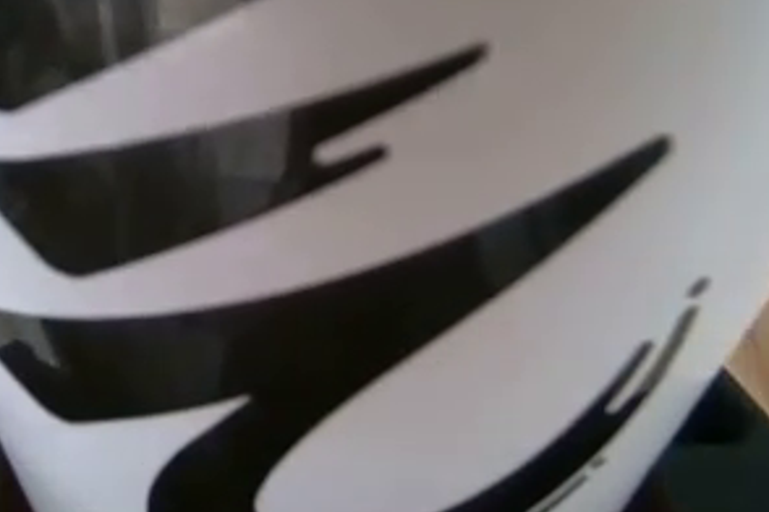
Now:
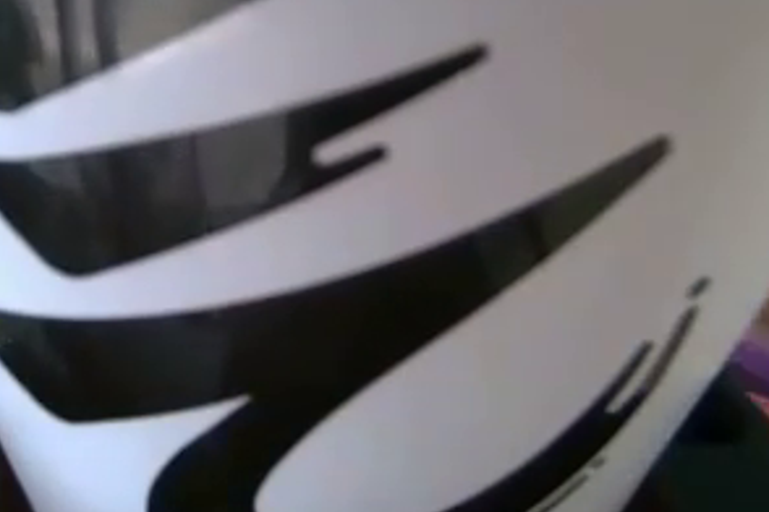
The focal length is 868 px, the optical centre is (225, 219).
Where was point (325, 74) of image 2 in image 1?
moved
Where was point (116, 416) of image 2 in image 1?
on the gripper
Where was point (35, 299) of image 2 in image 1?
on the gripper
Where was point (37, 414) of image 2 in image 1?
on the gripper
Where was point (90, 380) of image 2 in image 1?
on the gripper
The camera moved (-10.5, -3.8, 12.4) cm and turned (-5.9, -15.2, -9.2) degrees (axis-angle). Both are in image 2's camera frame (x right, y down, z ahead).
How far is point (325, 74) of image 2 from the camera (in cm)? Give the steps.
Match in image 1: it moved, so can't triangulate
Depth by eye ~ 4.6 cm
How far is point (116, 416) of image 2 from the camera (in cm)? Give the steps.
Match in image 1: it moves with the camera, so can't triangulate
Depth by eye ~ 6.3 cm
